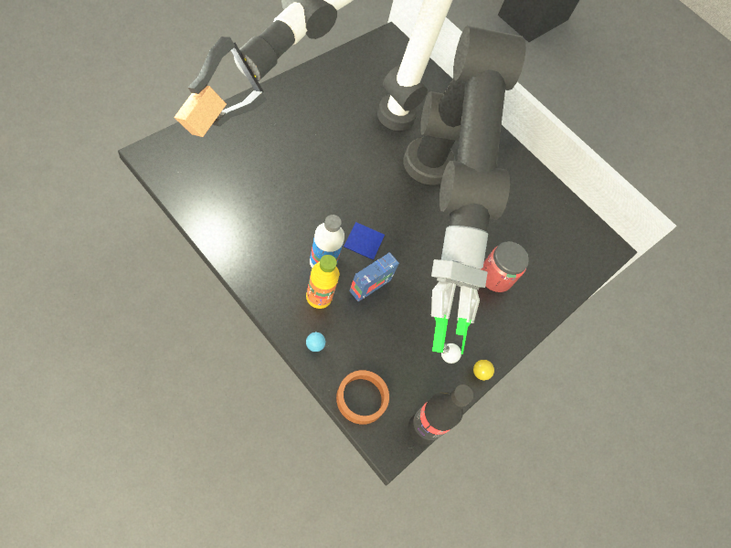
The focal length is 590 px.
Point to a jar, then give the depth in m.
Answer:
[505, 266], 1.180 m

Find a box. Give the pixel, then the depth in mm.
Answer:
(374,277), 1133 mm

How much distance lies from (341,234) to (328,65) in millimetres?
580

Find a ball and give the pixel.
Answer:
(483, 370)

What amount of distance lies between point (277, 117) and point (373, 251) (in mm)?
406

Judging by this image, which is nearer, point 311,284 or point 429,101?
point 311,284

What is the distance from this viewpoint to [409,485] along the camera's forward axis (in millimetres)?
1921

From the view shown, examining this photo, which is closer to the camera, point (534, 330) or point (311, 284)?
point (311, 284)

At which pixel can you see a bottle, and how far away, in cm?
(439,415), 94.7 cm

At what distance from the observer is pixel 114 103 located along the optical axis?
2401 mm

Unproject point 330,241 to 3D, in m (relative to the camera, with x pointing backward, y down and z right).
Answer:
(-1.101, -0.061, -0.066)

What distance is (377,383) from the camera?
1100 millimetres

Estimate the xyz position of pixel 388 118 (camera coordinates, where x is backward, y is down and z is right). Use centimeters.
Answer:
(-138.7, -36.7, 5.5)

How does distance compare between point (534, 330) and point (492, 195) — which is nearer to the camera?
point (492, 195)

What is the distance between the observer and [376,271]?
1.139m

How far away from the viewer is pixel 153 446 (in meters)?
1.835

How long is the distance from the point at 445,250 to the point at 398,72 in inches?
20.18

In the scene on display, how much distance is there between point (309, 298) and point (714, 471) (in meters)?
1.819

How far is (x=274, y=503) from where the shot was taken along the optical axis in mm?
1823

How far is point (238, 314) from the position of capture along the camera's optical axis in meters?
2.083

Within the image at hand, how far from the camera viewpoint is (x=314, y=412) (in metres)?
1.974
